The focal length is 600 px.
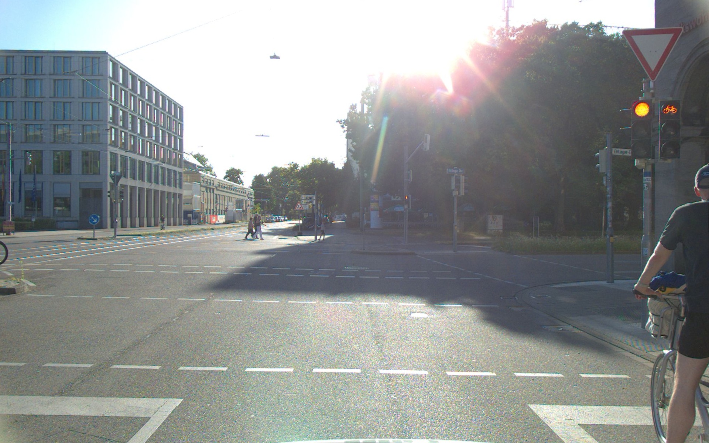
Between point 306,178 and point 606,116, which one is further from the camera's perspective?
point 306,178

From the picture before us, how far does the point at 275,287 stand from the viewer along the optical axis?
13590 mm

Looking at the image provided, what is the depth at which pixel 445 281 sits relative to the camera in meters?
15.4

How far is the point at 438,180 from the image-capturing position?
44.6 metres

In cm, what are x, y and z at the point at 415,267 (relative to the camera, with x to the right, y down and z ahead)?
(175, 152, 1899)

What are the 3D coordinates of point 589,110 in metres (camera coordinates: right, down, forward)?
(16.59, -7.39, 43.08)

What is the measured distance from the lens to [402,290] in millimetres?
13399

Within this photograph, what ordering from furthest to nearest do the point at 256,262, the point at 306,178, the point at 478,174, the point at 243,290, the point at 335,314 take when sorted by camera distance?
the point at 306,178 > the point at 478,174 > the point at 256,262 > the point at 243,290 > the point at 335,314

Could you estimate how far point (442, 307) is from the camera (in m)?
11.1

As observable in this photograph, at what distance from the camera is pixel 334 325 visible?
8933 mm

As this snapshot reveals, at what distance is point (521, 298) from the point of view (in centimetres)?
1238

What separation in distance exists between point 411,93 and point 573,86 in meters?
11.8

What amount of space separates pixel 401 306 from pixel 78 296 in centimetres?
611

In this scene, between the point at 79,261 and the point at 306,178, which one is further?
the point at 306,178

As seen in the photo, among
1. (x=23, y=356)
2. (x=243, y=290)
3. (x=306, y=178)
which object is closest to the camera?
(x=23, y=356)

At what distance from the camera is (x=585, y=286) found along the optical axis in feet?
46.1

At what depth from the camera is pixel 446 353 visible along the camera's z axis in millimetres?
7184

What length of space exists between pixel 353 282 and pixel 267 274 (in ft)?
9.65

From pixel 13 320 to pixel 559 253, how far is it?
20.4 metres

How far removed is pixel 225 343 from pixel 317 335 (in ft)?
4.17

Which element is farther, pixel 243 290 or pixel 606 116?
pixel 606 116

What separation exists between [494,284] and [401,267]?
454 centimetres

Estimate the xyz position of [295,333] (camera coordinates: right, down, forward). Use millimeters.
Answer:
(-887, 1516, 8180)
